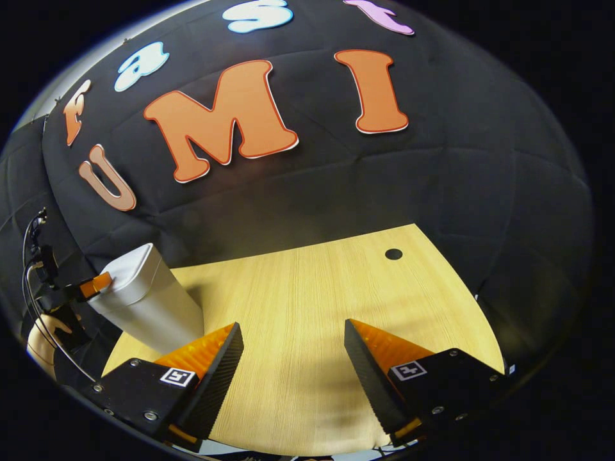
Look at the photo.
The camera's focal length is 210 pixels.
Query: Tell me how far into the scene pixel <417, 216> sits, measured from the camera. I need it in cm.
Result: 65.1 cm
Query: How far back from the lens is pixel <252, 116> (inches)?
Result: 16.2 in
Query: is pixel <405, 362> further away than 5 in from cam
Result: No
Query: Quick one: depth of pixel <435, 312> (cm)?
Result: 37.5 cm
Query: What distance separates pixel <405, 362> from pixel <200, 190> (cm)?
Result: 61.3 cm
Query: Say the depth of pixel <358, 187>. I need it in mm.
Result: 571 mm
